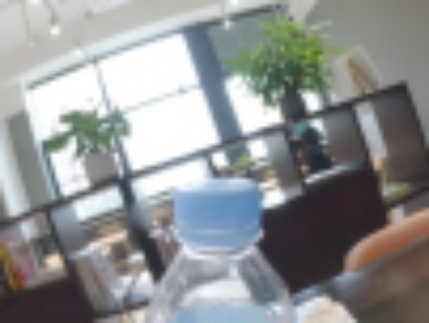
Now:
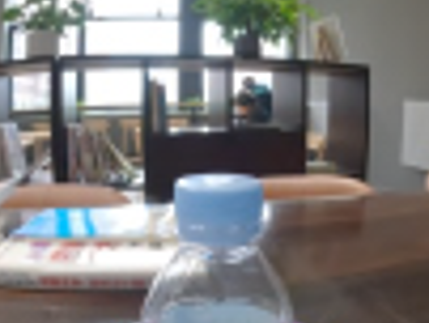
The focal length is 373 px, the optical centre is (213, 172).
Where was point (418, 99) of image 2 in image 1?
out of view
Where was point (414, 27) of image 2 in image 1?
[420, 16]
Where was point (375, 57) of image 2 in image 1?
[396, 58]
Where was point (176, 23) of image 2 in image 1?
[199, 91]
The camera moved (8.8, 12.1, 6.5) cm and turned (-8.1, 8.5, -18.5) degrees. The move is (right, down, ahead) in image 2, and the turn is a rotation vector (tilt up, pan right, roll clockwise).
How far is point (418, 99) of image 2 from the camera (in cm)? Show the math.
Same point in image 1: out of view, so can't triangulate
Depth by eye ≈ 341.5 cm
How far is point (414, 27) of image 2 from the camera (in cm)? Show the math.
Same point in image 1: (420, 16)
Lens distortion: too large to triangulate
Depth by eye ≈ 334.8 cm
